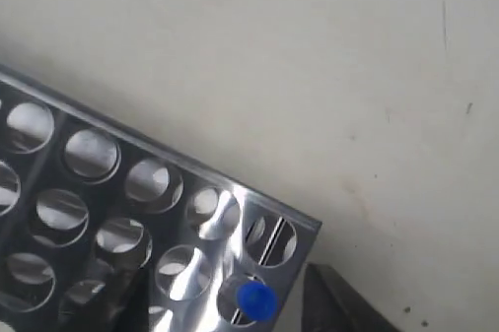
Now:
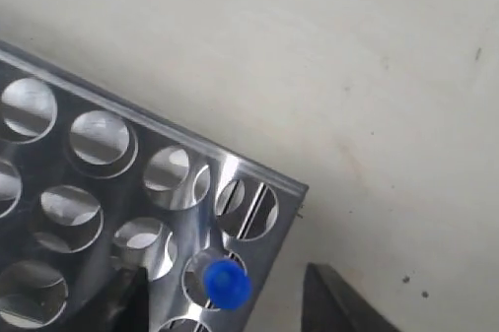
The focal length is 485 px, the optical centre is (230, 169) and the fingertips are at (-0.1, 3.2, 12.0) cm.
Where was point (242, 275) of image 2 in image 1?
[268, 292]
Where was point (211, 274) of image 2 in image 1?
[244, 292]
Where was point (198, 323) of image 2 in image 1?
out of view
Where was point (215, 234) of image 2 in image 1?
[241, 262]
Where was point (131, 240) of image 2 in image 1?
[163, 268]
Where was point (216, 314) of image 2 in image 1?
[242, 329]
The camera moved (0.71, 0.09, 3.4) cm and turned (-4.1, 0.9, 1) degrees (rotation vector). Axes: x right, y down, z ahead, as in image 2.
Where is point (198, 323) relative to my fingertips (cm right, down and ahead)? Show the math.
Same point in image 1: out of view, so can't triangulate
Depth by eye ≈ 16.5 cm
Right of the camera = (x − centre x) × depth / focal length = (198 − 230) × 16.5 / 485 = -1.1 cm
Down from the camera = (y − centre y) × depth / focal length = (323 − 169) × 16.5 / 485 = 5.2 cm
From the fingertips = (right, down, depth) − fingertips = (-1.1, 5.2, 16.5) − (-0.1, 3.2, 12.0) = (-1.0, 2.0, 4.5) cm
Between the fingers? no
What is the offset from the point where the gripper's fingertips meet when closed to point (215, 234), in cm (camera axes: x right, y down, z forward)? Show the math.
Same point in image 1: (241, 262)
Lens distortion: small
Corrected for the turn = (241, 262) rotated by (4.1, -0.9, -1) degrees = (235, 226)
Shift in x = 235 − 215 = 20 px
Pixels from centre = 235 − 230 = 5 px
Depth = (focal length × move right − pixels from centre × move ahead) / shift = (485 × 0.71 − 5 × 3.4) / 20 = (344.35 − 17) / 20 = 327.35 / 20 = 16.4 cm
Right of the camera = (x − centre x) × depth / focal length = (215 − 230) × 16.4 / 485 = -0.5 cm
Down from the camera = (y − centre y) × depth / focal length = (234 − 169) × 16.4 / 485 = 2.2 cm
From the fingertips = (right, down, depth) − fingertips = (-0.5, 2.2, 16.4) − (-0.1, 3.2, 12.0) = (-0.4, -1.0, 4.4) cm
Between the fingers? no
